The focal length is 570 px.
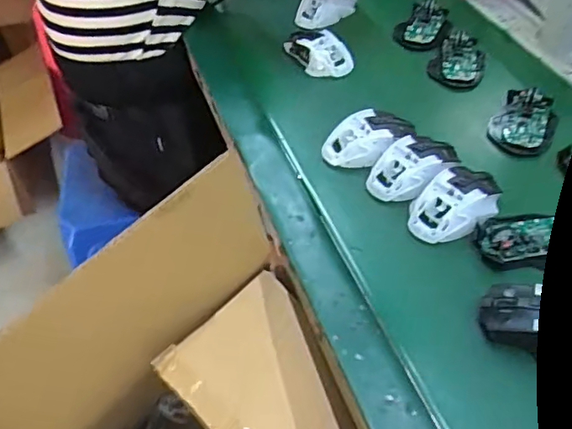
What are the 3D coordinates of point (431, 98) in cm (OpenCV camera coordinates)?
(19.4, -15.5, 76.5)

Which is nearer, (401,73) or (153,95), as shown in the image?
(401,73)

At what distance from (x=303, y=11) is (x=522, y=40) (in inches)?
12.87

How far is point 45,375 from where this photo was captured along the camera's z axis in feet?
1.534

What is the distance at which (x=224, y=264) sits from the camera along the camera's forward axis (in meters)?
0.563

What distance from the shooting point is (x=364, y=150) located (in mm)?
660

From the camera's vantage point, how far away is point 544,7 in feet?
2.643

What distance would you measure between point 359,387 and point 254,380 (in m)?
0.098

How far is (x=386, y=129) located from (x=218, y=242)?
0.250 m

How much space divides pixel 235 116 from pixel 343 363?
384 mm

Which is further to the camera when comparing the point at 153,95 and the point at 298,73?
the point at 153,95

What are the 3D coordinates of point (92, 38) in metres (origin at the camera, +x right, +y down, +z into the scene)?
(-0.287, -0.262, 0.846)

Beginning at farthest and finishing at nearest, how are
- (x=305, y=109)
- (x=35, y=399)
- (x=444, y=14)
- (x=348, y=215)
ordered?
(x=444, y=14), (x=305, y=109), (x=348, y=215), (x=35, y=399)

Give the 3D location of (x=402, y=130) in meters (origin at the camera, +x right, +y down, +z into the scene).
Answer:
(0.136, -0.098, 0.665)

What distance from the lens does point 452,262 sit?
0.586m

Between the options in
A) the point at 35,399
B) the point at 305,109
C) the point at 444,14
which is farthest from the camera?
the point at 444,14

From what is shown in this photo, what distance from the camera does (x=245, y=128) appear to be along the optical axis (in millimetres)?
744

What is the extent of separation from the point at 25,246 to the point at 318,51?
114.0 centimetres

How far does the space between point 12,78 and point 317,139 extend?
4.166 feet

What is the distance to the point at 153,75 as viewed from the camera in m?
0.879

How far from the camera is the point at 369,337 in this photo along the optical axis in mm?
526

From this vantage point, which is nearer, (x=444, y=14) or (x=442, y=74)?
(x=442, y=74)

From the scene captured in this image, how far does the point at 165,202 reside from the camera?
46.3cm
